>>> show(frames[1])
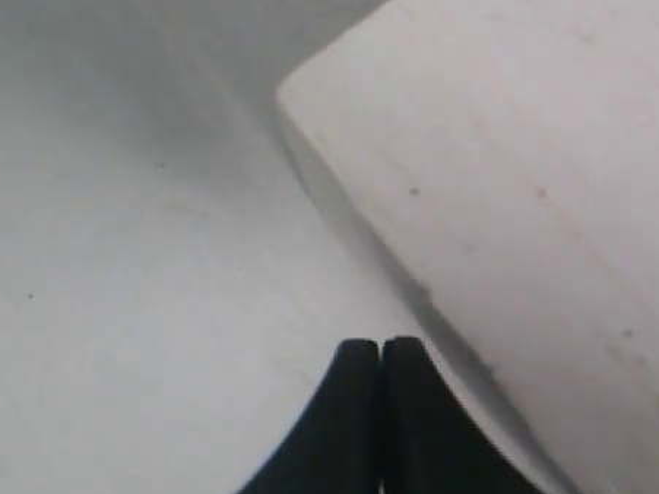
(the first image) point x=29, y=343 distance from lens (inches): 6.7
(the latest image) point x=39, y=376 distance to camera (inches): 6.7
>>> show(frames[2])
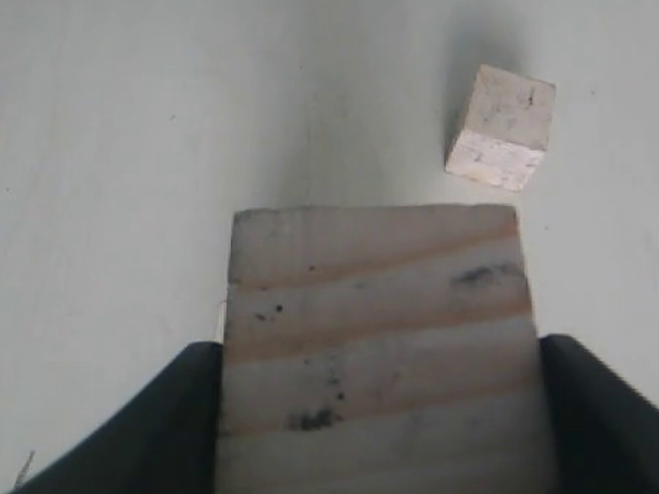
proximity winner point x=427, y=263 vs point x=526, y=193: point x=427, y=263
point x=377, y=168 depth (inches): 13.9
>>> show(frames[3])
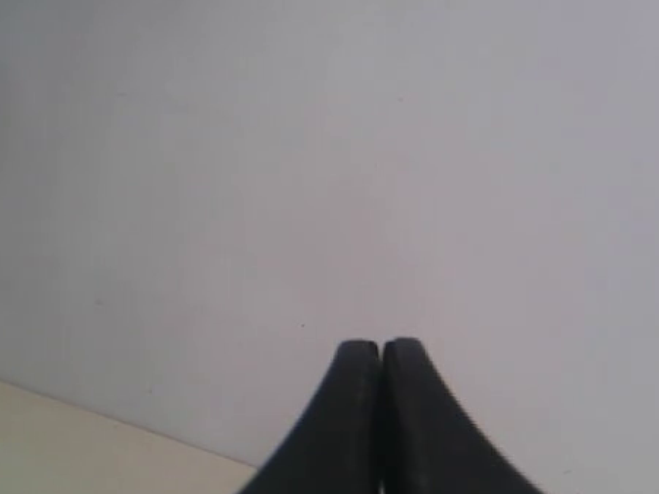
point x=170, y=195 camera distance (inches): 31.5
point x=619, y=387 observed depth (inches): 27.1
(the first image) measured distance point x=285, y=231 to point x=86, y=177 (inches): 2.0
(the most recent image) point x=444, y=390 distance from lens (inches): 3.8
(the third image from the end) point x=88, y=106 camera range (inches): 7.0
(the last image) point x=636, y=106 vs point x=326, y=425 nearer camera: point x=326, y=425
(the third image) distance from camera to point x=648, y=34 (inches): 24.9
